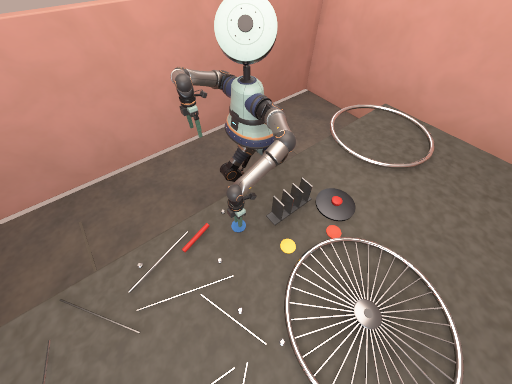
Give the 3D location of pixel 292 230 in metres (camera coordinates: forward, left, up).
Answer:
(1.026, -0.174, -0.184)

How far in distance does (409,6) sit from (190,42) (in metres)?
2.010

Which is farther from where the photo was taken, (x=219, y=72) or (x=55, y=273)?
(x=55, y=273)

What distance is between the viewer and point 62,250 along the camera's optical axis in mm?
1746

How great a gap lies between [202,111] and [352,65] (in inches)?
74.42

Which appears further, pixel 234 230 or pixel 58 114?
pixel 58 114

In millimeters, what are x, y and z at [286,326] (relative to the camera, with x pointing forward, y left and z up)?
(775, -110, -485)

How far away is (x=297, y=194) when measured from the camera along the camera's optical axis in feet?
3.385

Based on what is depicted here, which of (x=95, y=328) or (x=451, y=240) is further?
(x=451, y=240)

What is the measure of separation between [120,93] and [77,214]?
1.152 metres

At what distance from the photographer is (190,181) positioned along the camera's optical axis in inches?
86.54

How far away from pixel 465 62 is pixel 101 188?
11.514ft

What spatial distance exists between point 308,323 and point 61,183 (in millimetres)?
2443

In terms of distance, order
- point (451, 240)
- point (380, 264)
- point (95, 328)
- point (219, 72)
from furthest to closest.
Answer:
point (219, 72) > point (451, 240) > point (380, 264) > point (95, 328)

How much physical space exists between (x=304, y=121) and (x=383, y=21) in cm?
121.6

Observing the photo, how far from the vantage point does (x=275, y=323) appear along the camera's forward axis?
0.794 m

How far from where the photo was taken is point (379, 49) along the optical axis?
7.538 ft

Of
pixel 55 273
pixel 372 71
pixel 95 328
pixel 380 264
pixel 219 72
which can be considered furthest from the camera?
pixel 372 71

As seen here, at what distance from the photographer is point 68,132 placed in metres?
1.807

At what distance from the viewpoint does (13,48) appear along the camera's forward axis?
4.423 ft

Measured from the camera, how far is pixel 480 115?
1923 mm

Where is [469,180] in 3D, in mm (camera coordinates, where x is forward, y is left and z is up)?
(1223, -1216, 65)

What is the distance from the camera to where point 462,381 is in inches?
26.94
